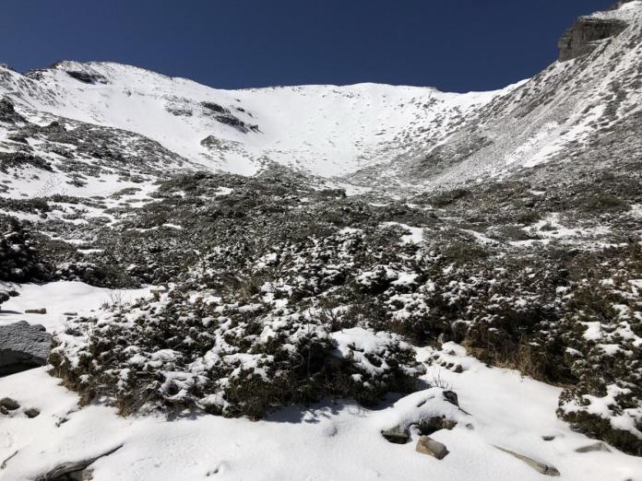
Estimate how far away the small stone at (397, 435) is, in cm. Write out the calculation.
Opposite edges: (381, 434), (410, 434)
Actual size ~ 37.7 cm
Apparent size = 410 - 381 = 29 px
Focal length ~ 400 px
Depth = focal length * actual size / apparent size = 400 * 37.7 / 29 = 520.0 cm
